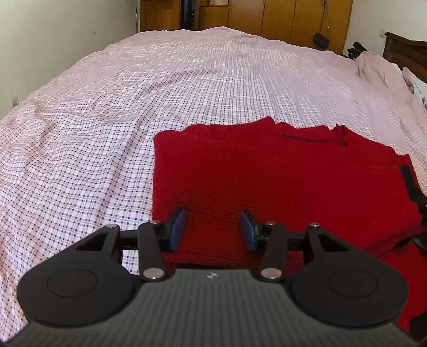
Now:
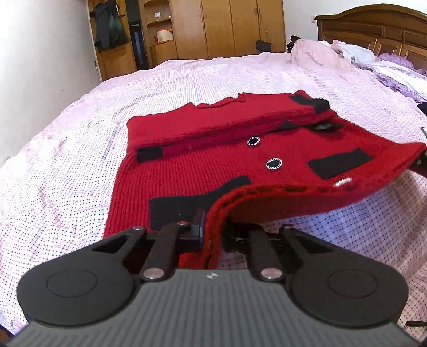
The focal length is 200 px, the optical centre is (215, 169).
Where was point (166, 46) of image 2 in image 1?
[218, 10]
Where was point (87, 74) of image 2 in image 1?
[126, 19]
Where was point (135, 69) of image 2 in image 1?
[178, 27]
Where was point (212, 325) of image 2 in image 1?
on the gripper
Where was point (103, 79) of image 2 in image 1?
[141, 29]
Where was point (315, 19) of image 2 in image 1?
[385, 34]
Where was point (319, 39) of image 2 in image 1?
[386, 57]
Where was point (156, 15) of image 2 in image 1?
out of view
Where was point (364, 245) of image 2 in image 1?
out of view
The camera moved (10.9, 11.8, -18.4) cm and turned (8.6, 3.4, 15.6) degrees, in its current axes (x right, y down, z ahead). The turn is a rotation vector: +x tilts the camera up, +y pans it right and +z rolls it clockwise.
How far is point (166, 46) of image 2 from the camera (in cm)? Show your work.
In image 1: (218, 10)
Lens distortion: too large to triangulate
Depth by eye: about 243.4 cm
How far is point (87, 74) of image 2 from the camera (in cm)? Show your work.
In image 1: (126, 19)
Lens distortion: too large to triangulate
Depth by eye: about 236.5 cm
